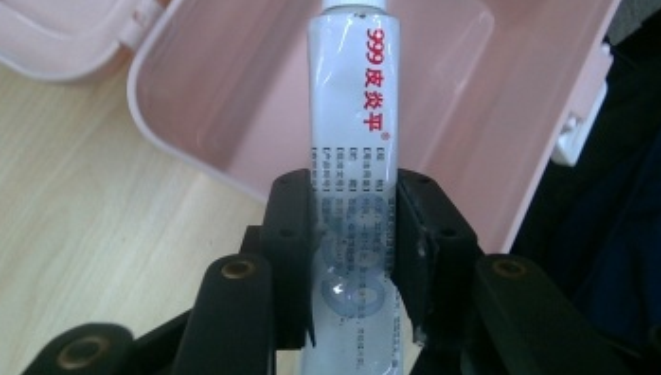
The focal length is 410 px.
Distance of the spot at (538, 205) from the lens?

364 mm

what depth is the spot at (415, 88) at

297 mm

How far does the spot at (535, 84) lie from the point of view of this shot?

210 mm

Of the spot at (461, 161) and the spot at (419, 258), which one is farther from the camera?

the spot at (461, 161)

